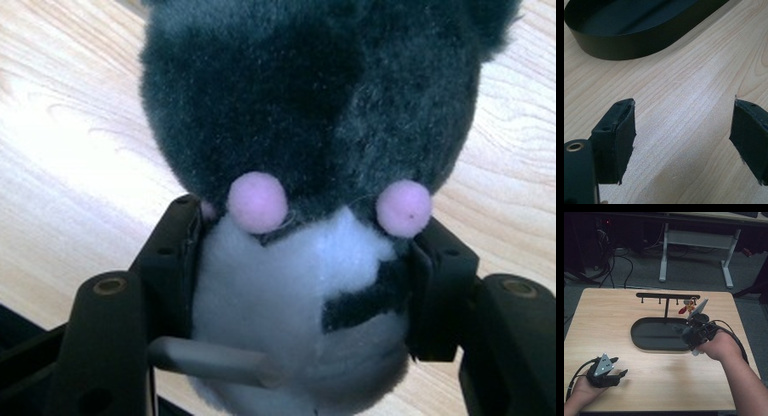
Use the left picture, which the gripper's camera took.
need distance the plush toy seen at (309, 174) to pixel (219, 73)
From the plush toy seen at (309, 174) to pixel (219, 73) it is 23 mm.
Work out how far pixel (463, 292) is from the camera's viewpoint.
Pixel (463, 292) has a depth from the camera of 76 mm.
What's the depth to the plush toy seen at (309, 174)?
The plush toy seen at (309, 174) has a depth from the camera of 66 mm.
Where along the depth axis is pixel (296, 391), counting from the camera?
The scene depth at pixel (296, 391) is 71 mm.
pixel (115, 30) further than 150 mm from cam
yes
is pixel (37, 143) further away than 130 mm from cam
yes
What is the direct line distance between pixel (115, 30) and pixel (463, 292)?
Measured in 3D, the distance from pixel (115, 30) to pixel (463, 292) is 240 mm.
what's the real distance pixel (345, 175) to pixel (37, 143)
As the crow flies, pixel (345, 175) to pixel (37, 143) is 244 mm.
